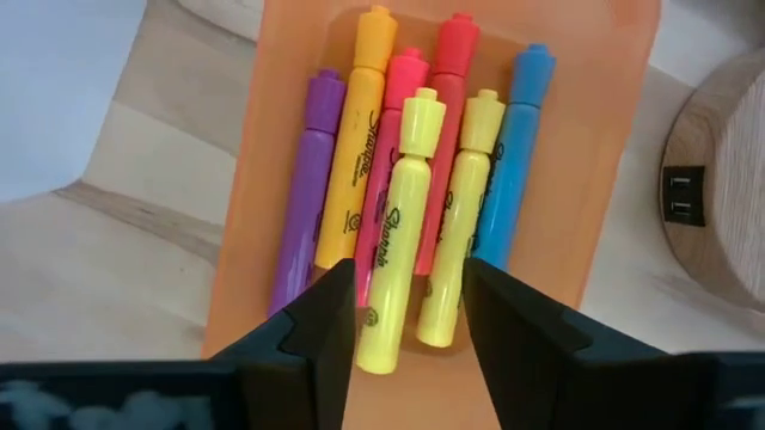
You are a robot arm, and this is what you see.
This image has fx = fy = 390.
Along the gripper's own axes, the cap near x=423, y=108 is offset from the fingertips by 0.3 in to the right, 1.6 in up and 3.0 in forward.
Pointing the fingers straight at the yellow-capped marker near x=484, y=109 calls for a shift of 1.4 in to the right and 1.5 in up.
To reach the purple marker near x=325, y=97, the hand has to go left.
To bring the jaws onto the purple marker near x=325, y=97 vertically in the wrist view, the gripper should travel 1.7 in up.
